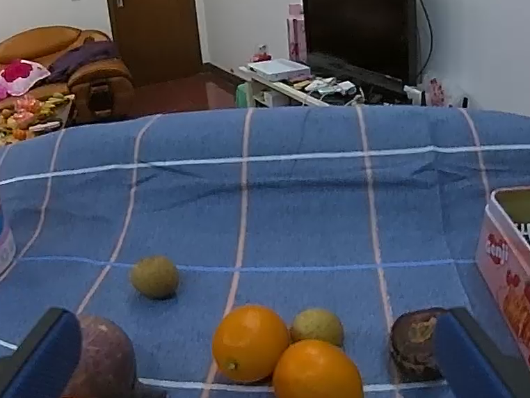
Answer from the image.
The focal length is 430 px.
1. To fix the centring error on the small green fruit at <154, 278>, should the camera be rotated right or left?
Left
2. In a list sorted by decreasing x-coordinate, would an object exactly at the image centre come before or after the small green fruit at <154, 278>?
Before
